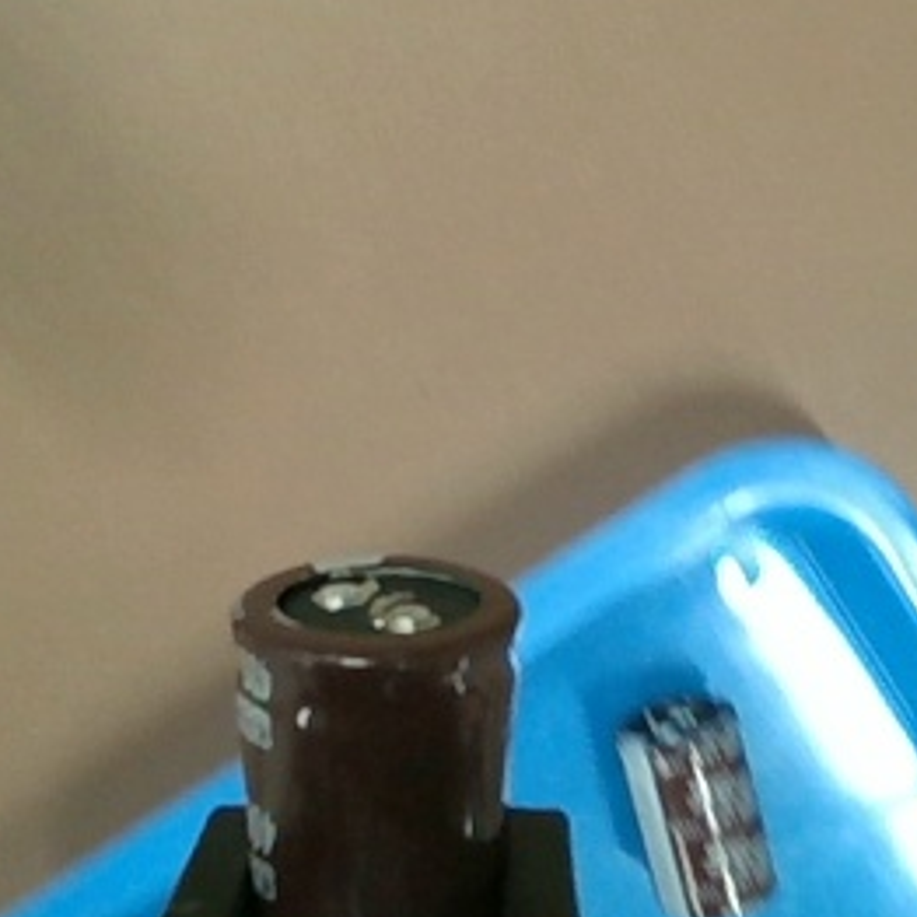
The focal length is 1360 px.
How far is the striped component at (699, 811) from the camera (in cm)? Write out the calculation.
Actual size ≈ 2.9 cm
Endpoints: (637, 828), (759, 795)
Size in pixels = √((759 − 637)² + (828 − 795)²) = 126 px
Depth = focal length × actual size ÷ size in pixels = 1360 × 2.9 ÷ 126 = 31.3 cm
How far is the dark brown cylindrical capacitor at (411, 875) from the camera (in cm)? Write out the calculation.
Actual size ≈ 2.6 cm
Endpoints: (250, 875), (502, 875)
Size in pixels = 502 − 250 = 252 px
Depth = focal length × actual size ÷ size in pixels = 1360 × 2.6 ÷ 252 = 14.0 cm
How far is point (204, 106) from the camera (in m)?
0.320
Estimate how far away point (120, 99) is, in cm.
31.9
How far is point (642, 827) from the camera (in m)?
0.322
